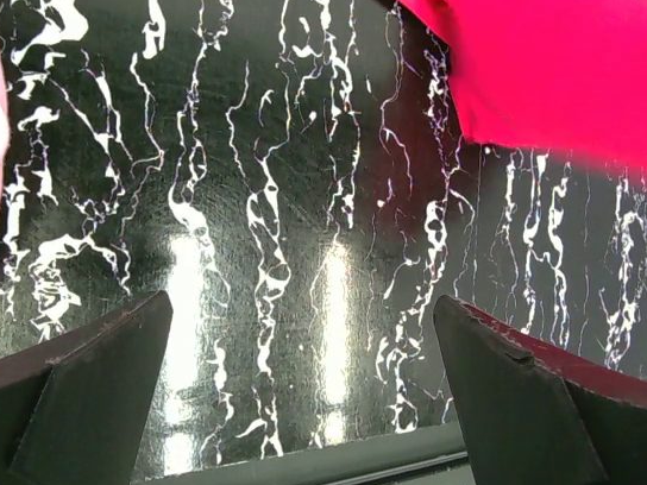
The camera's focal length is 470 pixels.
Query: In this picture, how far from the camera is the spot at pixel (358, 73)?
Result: roughly 373 millimeters
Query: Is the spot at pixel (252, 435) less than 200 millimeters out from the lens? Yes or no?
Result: no
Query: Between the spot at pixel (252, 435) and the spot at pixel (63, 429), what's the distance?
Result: roughly 273 millimeters
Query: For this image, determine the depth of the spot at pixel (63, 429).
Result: roughly 82 millimeters
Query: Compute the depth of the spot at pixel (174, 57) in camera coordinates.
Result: roughly 301 millimeters
